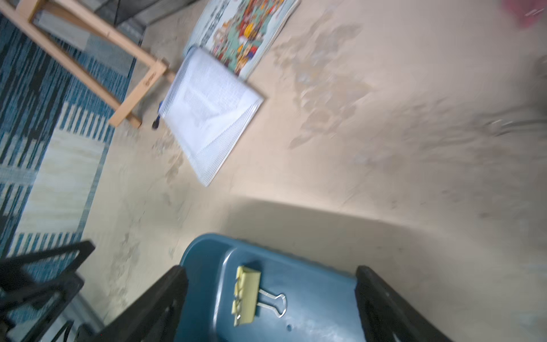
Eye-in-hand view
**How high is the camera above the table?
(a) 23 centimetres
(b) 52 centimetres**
a

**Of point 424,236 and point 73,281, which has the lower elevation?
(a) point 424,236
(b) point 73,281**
a

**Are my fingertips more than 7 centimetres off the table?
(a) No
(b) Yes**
b

